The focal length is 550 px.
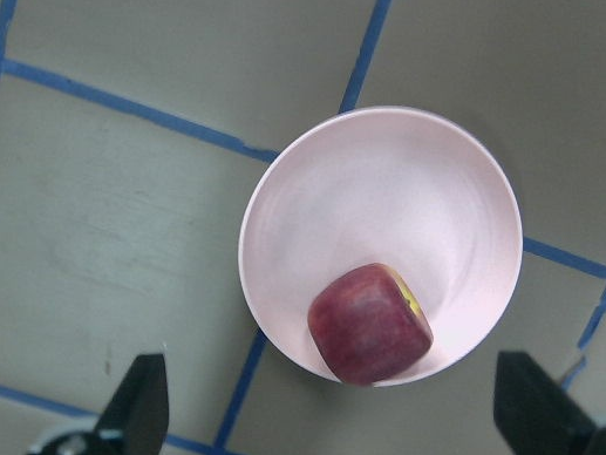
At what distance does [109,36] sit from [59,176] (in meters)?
0.10

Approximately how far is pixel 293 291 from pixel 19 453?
252 millimetres

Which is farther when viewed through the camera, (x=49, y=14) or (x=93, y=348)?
(x=93, y=348)

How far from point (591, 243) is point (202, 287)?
0.29 m

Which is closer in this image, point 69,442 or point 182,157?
point 69,442

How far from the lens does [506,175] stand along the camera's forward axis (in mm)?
398

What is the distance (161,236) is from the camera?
15.49 inches

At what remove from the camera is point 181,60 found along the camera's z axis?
14.58 inches

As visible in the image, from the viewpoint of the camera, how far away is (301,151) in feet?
1.22

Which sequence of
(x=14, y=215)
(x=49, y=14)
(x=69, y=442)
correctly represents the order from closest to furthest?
(x=69, y=442) < (x=49, y=14) < (x=14, y=215)

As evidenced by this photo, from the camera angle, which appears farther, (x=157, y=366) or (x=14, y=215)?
(x=14, y=215)

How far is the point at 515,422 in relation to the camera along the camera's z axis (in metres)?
0.13

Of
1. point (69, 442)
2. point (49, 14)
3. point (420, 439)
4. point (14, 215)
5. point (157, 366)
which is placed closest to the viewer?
point (69, 442)

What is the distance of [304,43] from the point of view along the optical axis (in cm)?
37.3

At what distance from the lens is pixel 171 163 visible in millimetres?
384

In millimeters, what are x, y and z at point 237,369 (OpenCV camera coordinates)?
(-50, 109, 418)

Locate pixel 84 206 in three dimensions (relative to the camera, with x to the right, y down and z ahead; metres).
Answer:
(-0.155, -0.015, 0.386)

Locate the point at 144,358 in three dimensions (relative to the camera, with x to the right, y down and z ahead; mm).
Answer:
(-40, 33, 137)

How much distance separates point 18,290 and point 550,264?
0.39m

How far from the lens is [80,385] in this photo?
16.25 inches

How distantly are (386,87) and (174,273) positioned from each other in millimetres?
201

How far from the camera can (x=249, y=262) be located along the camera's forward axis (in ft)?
1.25

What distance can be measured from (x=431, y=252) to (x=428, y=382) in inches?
4.15
